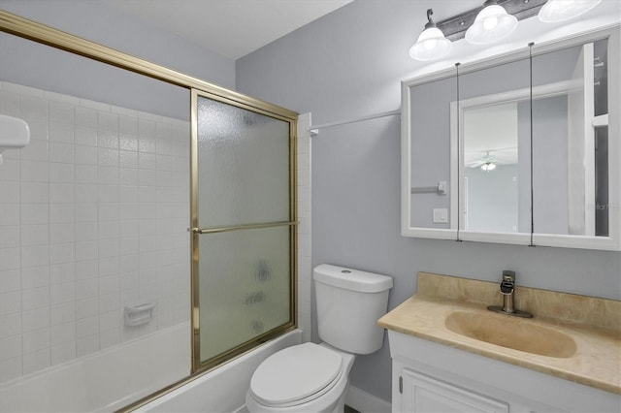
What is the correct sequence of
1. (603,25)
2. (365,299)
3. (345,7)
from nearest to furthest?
(603,25)
(365,299)
(345,7)

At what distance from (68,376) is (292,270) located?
1452mm

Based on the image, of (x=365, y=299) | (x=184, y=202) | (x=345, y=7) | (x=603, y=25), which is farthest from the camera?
(x=184, y=202)

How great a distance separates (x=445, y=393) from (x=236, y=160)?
4.85 ft

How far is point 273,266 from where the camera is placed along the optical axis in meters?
1.97

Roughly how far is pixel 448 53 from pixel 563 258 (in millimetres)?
1057

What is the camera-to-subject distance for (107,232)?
1.94 metres

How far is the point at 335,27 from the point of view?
1.91m

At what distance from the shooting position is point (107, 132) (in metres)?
1.93

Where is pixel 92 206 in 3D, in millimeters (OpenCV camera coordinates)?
(-1398, -3, 1883)

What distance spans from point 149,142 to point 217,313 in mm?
1359

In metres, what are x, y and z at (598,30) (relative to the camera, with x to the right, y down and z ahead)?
(1.03, -0.63, 1.05)

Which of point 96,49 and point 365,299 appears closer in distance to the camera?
point 96,49

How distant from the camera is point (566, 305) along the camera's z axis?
118cm

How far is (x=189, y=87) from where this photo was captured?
1.48 metres

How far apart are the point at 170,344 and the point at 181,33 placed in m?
2.34

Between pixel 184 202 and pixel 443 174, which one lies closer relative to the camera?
pixel 443 174

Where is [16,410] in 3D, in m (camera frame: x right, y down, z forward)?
(-1.51, 1.05, 1.51)

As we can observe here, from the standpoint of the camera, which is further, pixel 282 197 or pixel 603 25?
pixel 282 197

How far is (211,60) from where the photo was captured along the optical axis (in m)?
2.44

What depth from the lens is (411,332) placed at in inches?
42.8

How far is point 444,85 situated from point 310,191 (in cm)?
102

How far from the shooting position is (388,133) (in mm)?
1659
